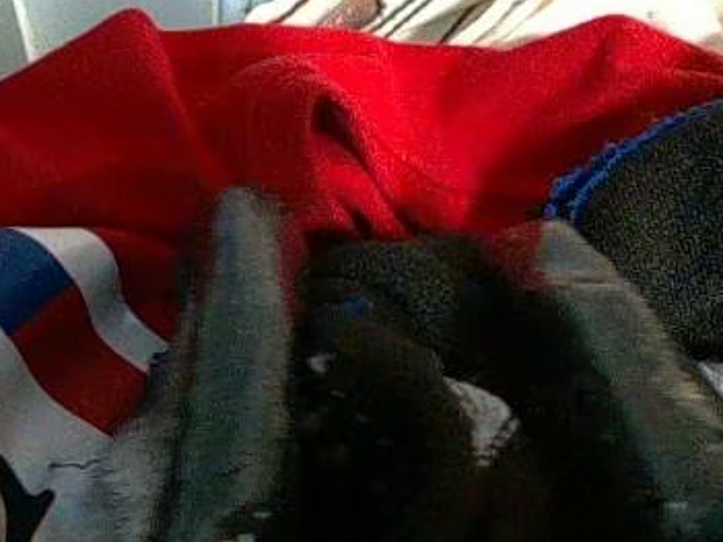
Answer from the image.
The z-distance from the camera to pixel 701,240 is 4 inches.
The camera is separated from the dark garment near 390,409 by 3 inches.
Pixel 719,188 lies at roughly 4 inches from the camera.
The z-distance from the camera to pixel 328,244 is 4 inches.
Of pixel 421,491 and pixel 145,81, the one sitting further away is pixel 145,81.
